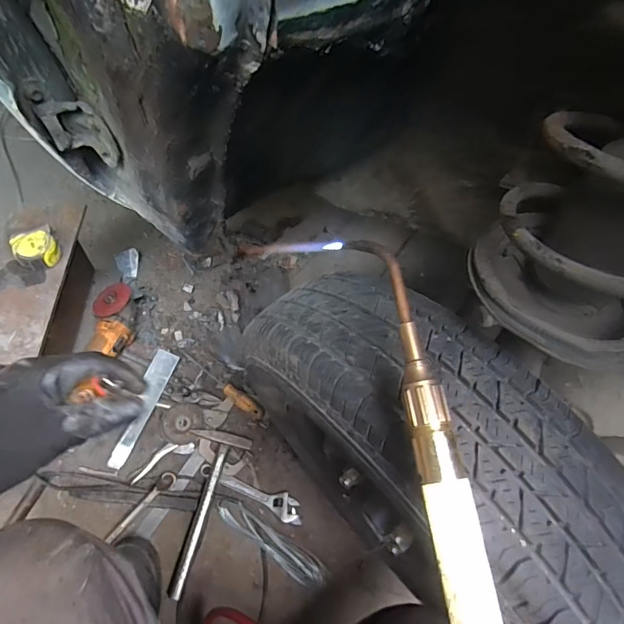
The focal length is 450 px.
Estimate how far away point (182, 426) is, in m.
0.875
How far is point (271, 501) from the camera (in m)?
0.828
